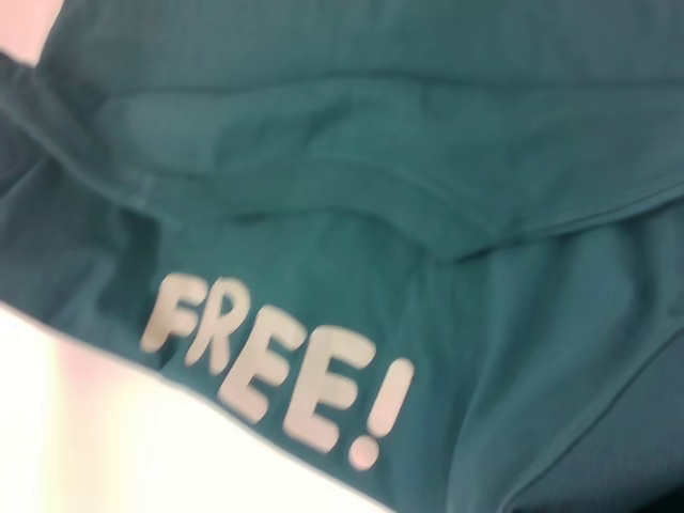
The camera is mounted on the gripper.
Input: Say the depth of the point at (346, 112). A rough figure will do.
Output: 13 in.
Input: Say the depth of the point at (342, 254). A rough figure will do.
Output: 13 in.
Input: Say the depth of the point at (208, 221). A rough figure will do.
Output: 15 in.
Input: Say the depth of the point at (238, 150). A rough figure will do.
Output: 14 in.
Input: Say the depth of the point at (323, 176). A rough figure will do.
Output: 13 in.
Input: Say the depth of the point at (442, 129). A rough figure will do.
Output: 11 in.
